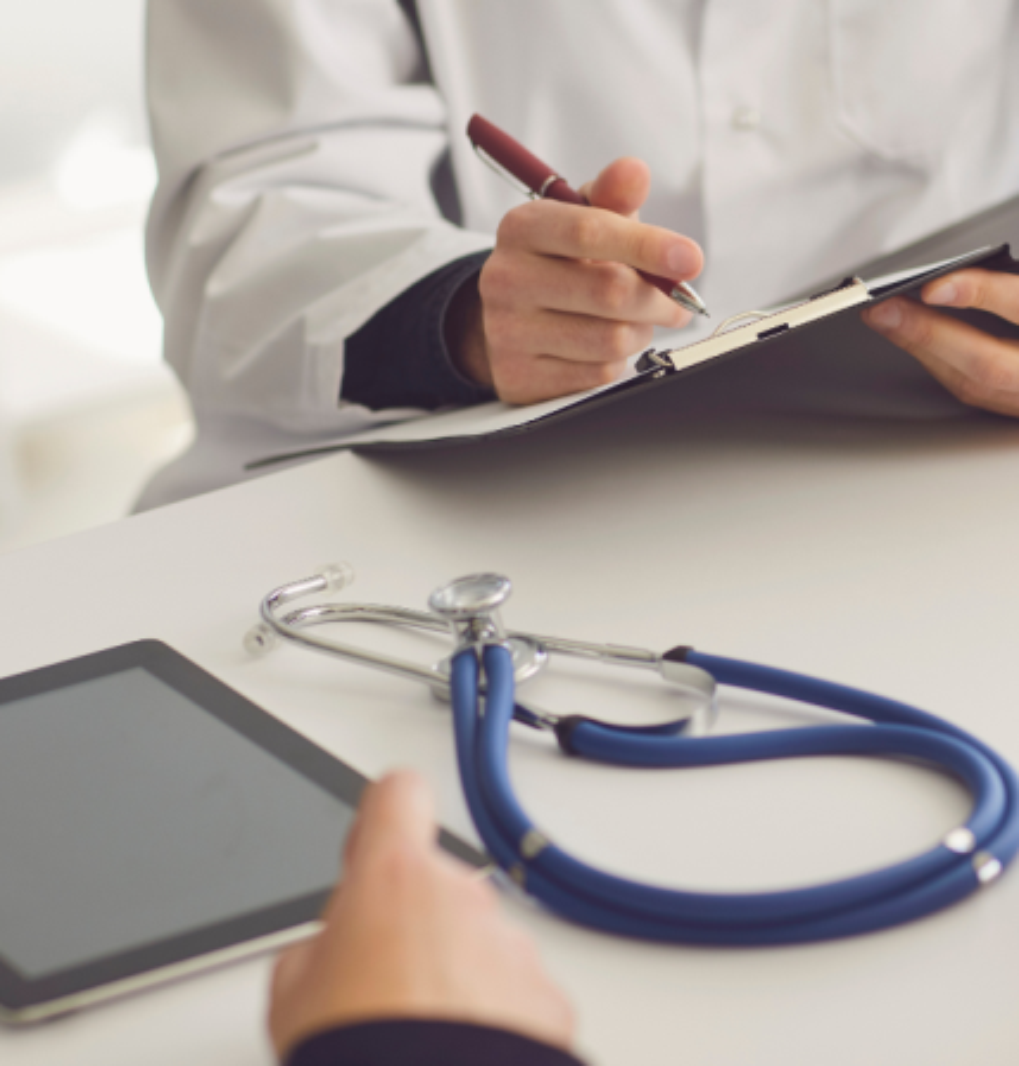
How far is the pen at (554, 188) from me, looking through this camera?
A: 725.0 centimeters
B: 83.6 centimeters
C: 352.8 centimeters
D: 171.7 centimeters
B
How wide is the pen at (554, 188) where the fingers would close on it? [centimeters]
1.1 centimeters.
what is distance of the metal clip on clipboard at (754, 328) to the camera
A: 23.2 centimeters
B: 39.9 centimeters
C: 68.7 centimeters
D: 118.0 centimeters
C
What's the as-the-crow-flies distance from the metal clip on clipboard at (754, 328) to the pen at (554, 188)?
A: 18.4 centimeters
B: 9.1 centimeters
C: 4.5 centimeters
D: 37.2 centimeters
A
